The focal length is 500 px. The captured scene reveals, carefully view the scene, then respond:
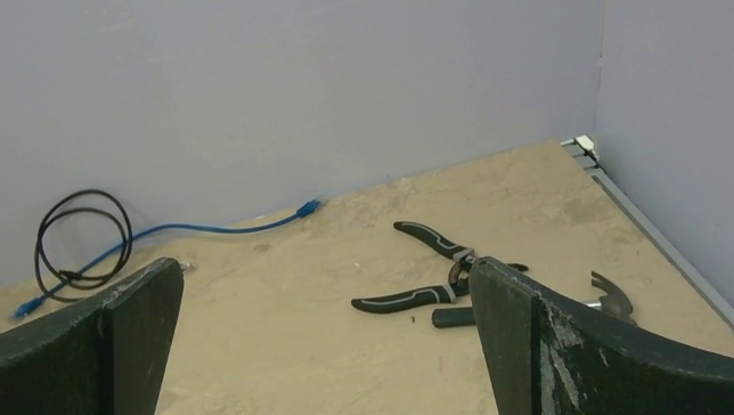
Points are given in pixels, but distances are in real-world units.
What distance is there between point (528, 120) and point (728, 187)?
255mm

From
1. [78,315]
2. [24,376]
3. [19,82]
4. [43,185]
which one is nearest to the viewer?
[24,376]

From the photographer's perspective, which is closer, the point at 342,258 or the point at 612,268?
the point at 612,268

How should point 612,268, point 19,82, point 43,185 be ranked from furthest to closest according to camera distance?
1. point 43,185
2. point 19,82
3. point 612,268

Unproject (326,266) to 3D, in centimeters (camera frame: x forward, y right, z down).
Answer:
(56.9, -4.8, 6.8)

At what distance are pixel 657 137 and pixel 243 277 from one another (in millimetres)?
476

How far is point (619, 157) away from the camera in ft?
2.03

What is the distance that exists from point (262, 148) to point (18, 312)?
389 mm

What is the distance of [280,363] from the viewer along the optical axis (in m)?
0.47

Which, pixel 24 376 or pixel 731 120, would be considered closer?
pixel 24 376

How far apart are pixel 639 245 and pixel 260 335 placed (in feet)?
1.27

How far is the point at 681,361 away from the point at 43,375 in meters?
0.10

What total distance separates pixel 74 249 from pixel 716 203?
0.76 meters

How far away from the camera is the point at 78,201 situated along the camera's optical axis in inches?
25.05

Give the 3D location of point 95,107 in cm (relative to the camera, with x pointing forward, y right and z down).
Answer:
(57.2, -32.7, -12.0)

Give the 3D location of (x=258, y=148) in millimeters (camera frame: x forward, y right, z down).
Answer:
(628, -140, -75)

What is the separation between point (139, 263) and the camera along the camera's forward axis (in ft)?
2.13

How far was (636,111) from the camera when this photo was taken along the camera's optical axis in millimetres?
558

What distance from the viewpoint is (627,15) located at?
1.753 feet

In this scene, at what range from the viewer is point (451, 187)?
2.077ft

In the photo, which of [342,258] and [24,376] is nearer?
[24,376]

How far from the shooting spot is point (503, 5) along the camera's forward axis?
1.863ft

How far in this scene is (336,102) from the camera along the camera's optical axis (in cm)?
60.8
